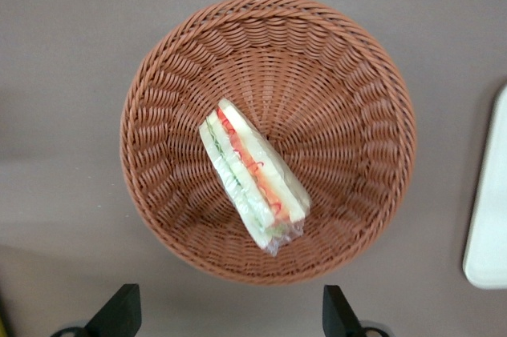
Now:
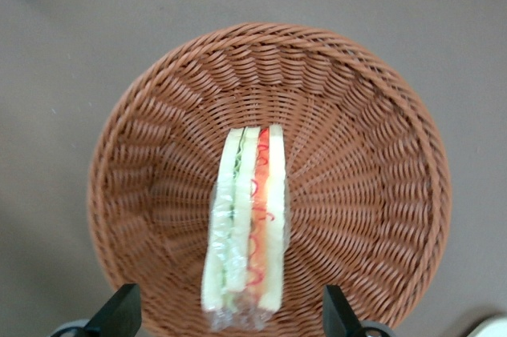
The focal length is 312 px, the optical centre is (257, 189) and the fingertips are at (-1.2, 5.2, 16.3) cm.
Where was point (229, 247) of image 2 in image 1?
[249, 203]
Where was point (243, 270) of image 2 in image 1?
[266, 210]
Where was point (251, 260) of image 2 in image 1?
[268, 200]
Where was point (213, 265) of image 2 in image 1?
[248, 220]
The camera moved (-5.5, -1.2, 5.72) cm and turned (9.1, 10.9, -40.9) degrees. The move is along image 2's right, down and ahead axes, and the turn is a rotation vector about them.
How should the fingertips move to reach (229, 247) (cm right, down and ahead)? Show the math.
Match in image 1: (249, 203)
Lens distortion: small
With the camera's turn undone = (249, 203) rotated by (-9.1, -10.9, 40.9) degrees = (168, 220)
Disparity in x = 168 - 229 = -61 px
Pixels from centre = 168 - 257 = -89 px
Depth = (focal length × move right - pixels from centre × move ahead) / disparity = (312 × (-5.5) - (-89) × 5.72) / (-61) = (-1716 - (-509.08)) / (-61) = -1206.92 / (-61) = 19.8 cm
Right of the camera = (x - centre x) × depth / focal length = (229 - 257) × 19.8 / 312 = -1.8 cm
Down from the camera = (y - centre y) × depth / focal length = (247 - 189) × 19.8 / 312 = 3.7 cm
Offset = (right, down, depth) - fingertips = (-1.8, 3.7, 19.8) - (-1.2, 5.2, 16.3) = (-0.6, -1.5, 3.5) cm
Would the fingertips close on that exact spot? no
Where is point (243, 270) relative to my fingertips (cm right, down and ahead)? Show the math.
Match in image 1: (266, 210)
Lens distortion: small
With the camera's turn undone = (266, 210) rotated by (-9.1, -10.9, 40.9) degrees = (176, 237)
Disparity in x = 176 - 243 = -67 px
Pixels from centre = 176 - 257 = -81 px
Depth = (focal length × move right - pixels from centre × move ahead) / disparity = (312 × (-5.5) - (-81) × 5.72) / (-67) = (-1716 - (-463.32)) / (-67) = -1252.68 / (-67) = 18.7 cm
Right of the camera = (x - centre x) × depth / focal length = (243 - 257) × 18.7 / 312 = -0.8 cm
Down from the camera = (y - centre y) × depth / focal length = (270 - 189) × 18.7 / 312 = 4.9 cm
Offset = (right, down, depth) - fingertips = (-0.8, 4.9, 18.7) - (-1.2, 5.2, 16.3) = (0.4, -0.3, 2.4) cm
Would the fingertips close on that exact spot? no
